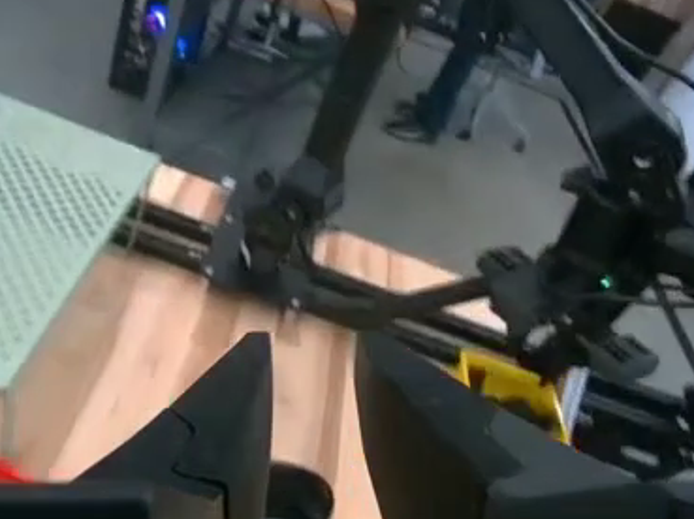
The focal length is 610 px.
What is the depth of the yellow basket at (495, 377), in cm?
63.6
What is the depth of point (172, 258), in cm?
72.2
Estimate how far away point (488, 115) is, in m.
3.790
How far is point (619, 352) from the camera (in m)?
0.530
